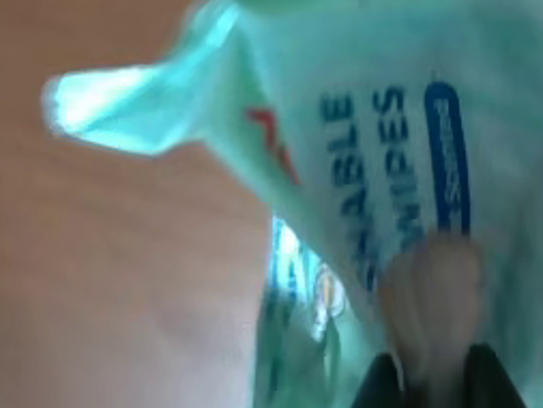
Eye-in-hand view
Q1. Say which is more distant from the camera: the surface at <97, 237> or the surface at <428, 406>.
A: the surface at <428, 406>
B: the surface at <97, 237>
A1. B: the surface at <97, 237>

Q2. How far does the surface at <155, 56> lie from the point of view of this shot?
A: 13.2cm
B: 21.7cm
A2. B: 21.7cm

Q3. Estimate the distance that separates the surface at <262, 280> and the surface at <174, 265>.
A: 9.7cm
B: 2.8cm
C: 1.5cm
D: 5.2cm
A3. B: 2.8cm

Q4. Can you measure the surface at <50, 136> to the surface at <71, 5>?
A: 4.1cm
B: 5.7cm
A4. A: 4.1cm

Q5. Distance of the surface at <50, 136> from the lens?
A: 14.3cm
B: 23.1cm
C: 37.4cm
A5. B: 23.1cm

